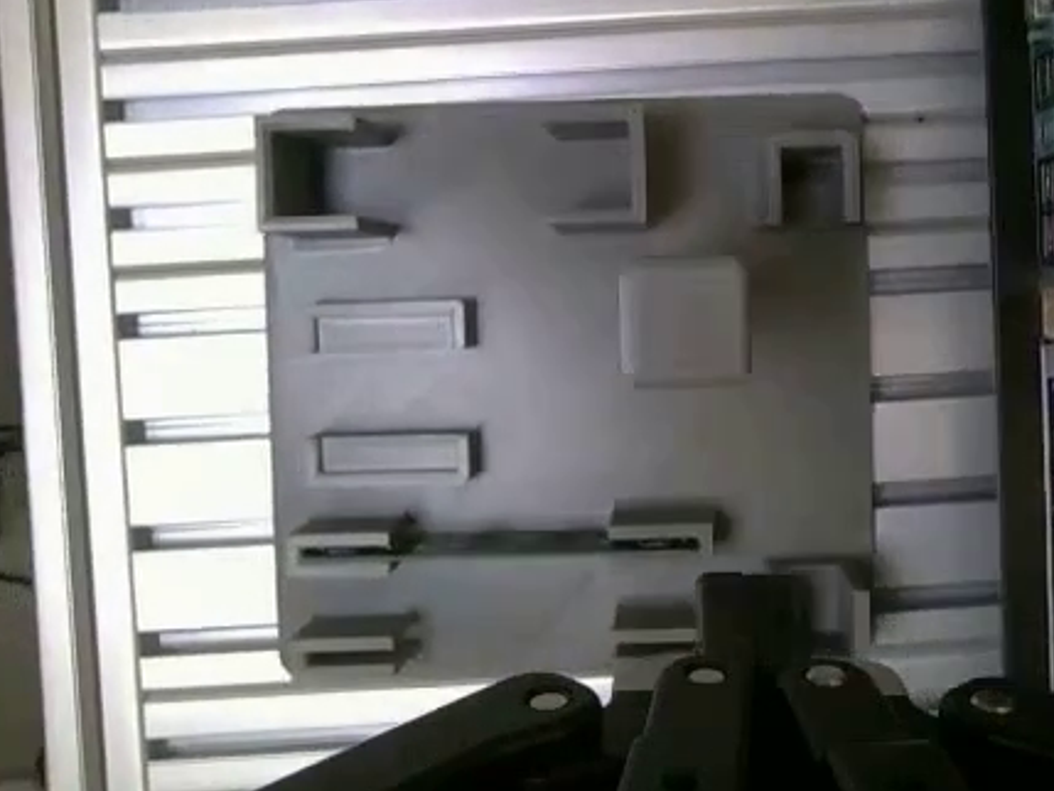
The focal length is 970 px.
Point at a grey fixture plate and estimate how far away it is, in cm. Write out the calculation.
Location: (571, 325)
Endpoints: (272, 399), (868, 377)
Apparent size = sqrt((868 - 272)^2 + (399 - 377)^2) = 596 px
Actual size ≈ 21.6 cm
Depth = focal length * actual size / apparent size = 970 * 21.6 / 596 = 35.2 cm
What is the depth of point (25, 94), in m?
0.354
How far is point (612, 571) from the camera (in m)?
0.348
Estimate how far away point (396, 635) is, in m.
0.334
